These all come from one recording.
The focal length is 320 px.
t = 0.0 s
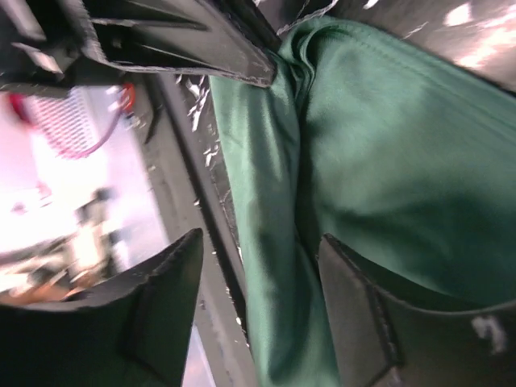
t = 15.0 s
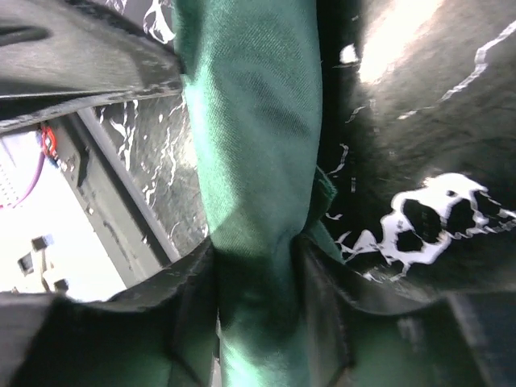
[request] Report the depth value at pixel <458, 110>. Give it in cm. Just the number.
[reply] 9.1
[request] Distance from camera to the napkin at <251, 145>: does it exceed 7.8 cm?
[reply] Yep.
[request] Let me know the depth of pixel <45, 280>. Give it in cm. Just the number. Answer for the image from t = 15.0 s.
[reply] 78.5
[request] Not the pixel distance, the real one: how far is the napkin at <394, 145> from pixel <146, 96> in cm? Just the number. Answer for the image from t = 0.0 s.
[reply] 28.5
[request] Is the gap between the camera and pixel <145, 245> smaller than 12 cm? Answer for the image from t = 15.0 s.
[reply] Nope.
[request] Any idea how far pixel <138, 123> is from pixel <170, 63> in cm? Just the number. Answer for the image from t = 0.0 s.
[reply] 25.8
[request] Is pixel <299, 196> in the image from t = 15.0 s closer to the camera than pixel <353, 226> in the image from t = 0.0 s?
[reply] Yep.
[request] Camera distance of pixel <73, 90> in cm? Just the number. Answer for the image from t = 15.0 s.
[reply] 9.3
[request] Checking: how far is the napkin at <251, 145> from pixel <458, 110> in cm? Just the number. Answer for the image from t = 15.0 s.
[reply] 6.3
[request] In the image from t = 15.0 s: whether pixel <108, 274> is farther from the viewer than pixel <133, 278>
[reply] Yep.
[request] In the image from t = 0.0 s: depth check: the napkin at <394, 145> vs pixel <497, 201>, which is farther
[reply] napkin at <394, 145>
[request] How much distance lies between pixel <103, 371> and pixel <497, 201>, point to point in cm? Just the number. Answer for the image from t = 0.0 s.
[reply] 11.7
